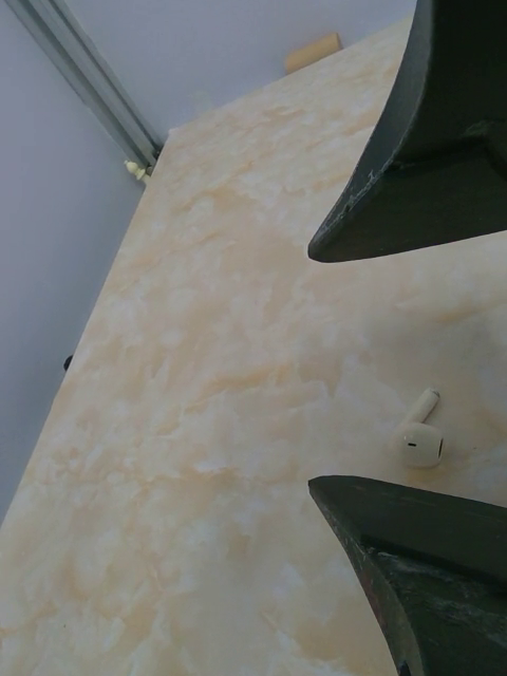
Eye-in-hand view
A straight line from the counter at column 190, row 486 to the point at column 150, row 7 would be 43.3 cm long.
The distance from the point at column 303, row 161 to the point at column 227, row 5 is 20.5 cm.
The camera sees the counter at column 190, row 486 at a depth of 20.4 cm.
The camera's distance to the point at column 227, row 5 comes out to 41.5 cm.
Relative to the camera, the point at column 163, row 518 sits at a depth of 20.1 cm.
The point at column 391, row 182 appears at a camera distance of 8.5 cm.
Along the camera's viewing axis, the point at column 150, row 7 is 42.5 cm out.
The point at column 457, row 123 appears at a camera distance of 6.5 cm.
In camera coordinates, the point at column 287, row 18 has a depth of 41.5 cm.
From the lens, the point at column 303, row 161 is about 32.1 cm away.
